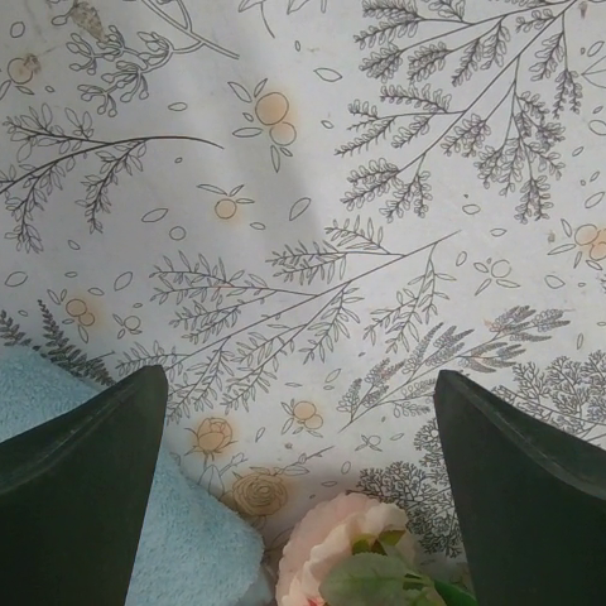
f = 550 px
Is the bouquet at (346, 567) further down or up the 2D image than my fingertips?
Down.
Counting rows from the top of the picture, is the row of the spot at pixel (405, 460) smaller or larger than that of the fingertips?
Larger.
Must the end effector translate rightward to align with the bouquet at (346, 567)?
Yes.
